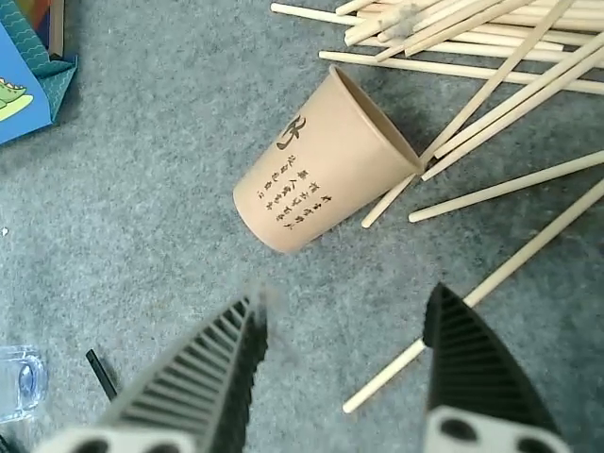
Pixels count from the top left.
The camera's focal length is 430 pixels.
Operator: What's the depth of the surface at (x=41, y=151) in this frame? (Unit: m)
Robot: 0.416 m
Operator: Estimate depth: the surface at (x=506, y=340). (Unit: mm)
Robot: 217 mm
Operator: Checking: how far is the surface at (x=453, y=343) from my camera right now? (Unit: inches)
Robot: 4.0 in
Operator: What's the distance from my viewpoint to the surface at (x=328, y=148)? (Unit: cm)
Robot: 20.3 cm
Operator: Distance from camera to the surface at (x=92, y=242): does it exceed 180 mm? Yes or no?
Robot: yes
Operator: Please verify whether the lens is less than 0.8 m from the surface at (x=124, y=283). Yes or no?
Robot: yes
